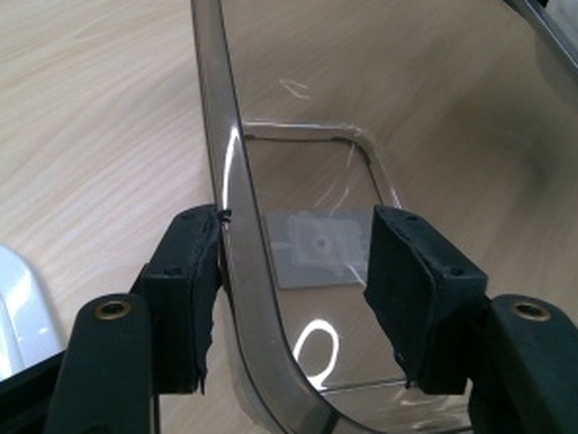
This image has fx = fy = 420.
Quick one: depth of the pale sticker at pixel (312, 250)?
(A) 389 mm
(B) 594 mm
(C) 254 mm
-> C
Tell me the distance between the camera and the point at (146, 312).
(A) 18 mm
(B) 67 mm
(C) 34 mm
-> B
What's the distance to the point at (444, 316) from the camera position?
(A) 151 mm
(B) 20 mm
(C) 39 mm
(D) 77 mm
-> D
How much extra distance from the camera does the point at (370, 187) have compared with the point at (541, 355)?
(A) 808 mm
(B) 1515 mm
(C) 230 mm
(D) 431 mm
-> C
How far from the camera would you say the point at (22, 226) is?
(A) 487 mm
(B) 144 mm
(C) 216 mm
(D) 324 mm
-> C
